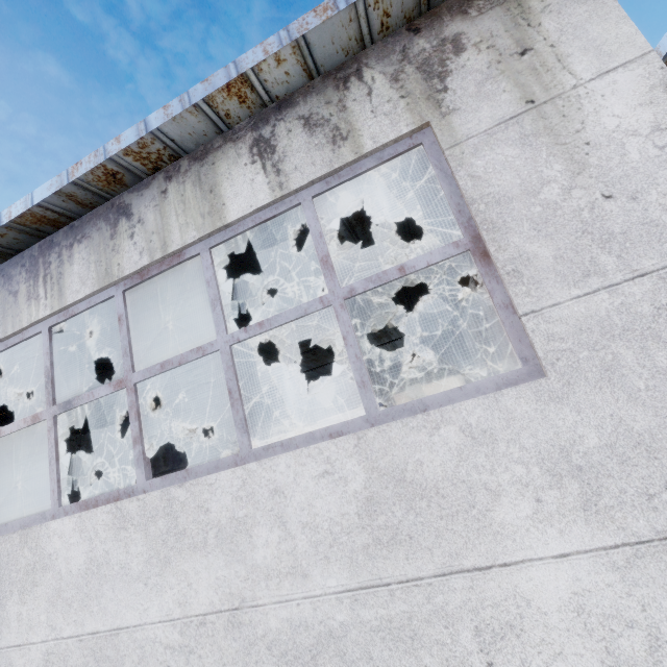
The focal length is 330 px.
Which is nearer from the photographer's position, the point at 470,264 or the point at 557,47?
the point at 557,47

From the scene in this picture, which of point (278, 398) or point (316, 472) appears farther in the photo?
point (278, 398)

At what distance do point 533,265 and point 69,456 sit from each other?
16.7 meters

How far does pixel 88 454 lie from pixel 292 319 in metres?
15.5

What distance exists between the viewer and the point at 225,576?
2.51 m

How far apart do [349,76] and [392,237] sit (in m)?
4.41

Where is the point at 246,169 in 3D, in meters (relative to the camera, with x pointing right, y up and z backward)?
(-0.82, 1.54, -3.13)

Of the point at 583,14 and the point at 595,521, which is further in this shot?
the point at 583,14

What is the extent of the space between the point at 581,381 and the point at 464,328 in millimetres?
14658

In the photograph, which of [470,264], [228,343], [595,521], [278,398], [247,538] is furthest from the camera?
[278,398]

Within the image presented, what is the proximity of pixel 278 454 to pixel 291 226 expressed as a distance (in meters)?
3.82

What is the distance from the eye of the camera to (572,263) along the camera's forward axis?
2135 mm

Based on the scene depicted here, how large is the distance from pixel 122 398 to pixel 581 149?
15950 millimetres

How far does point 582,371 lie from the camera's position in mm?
2020

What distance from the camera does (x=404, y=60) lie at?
2.79 meters

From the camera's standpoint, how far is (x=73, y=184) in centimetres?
334

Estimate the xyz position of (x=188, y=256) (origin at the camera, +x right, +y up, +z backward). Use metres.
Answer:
(-1.42, 0.75, -3.26)

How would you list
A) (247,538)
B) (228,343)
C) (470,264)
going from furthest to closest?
(470,264), (228,343), (247,538)

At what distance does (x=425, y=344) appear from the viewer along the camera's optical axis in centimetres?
1809

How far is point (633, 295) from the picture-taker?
2004mm

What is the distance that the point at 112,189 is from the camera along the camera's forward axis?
11.6 ft

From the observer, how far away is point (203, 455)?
19.6 m

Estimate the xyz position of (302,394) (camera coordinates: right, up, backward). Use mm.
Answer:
(-1834, -3636, -19891)
